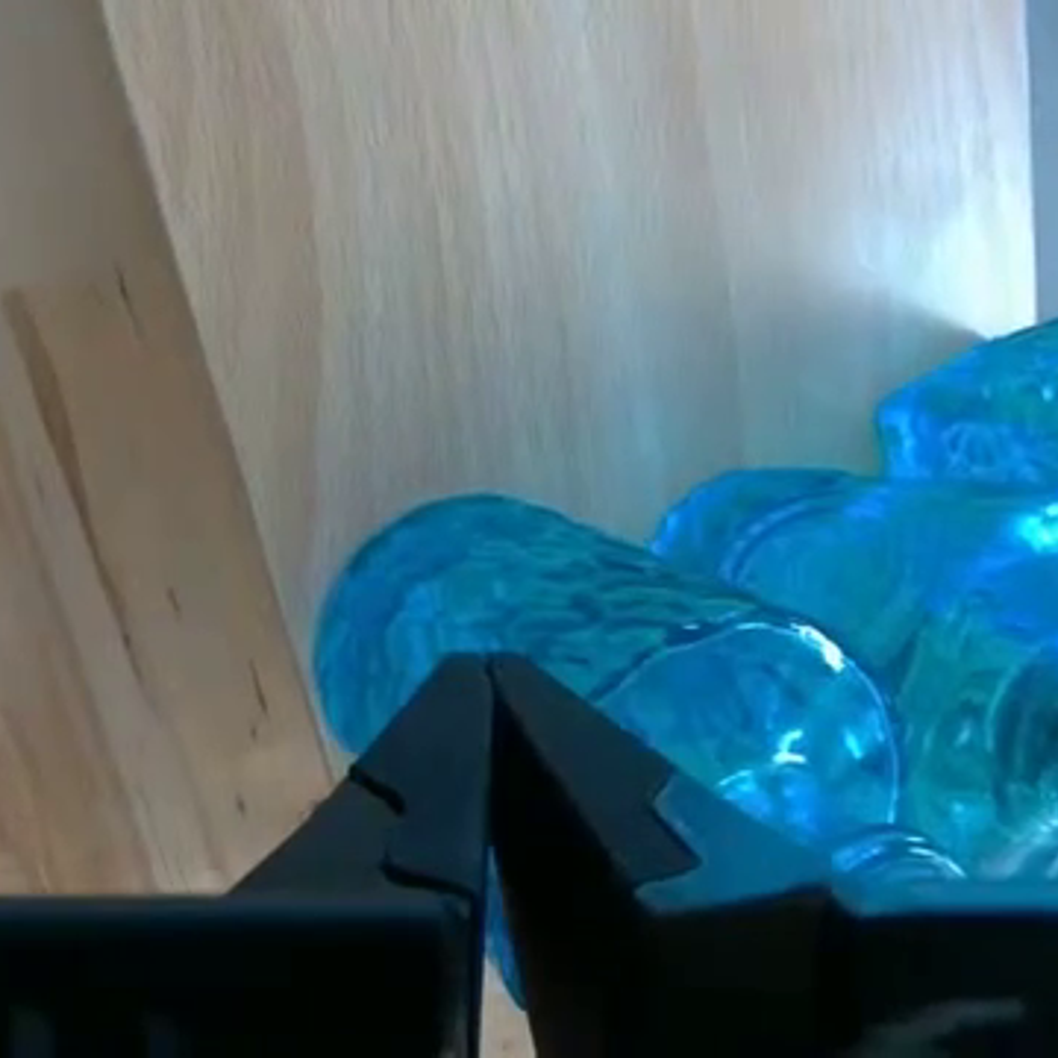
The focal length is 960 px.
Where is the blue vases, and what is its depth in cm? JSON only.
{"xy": [624, 662], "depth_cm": 12.1}
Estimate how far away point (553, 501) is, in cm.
19.9
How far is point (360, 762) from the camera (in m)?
0.076
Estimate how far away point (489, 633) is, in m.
0.146
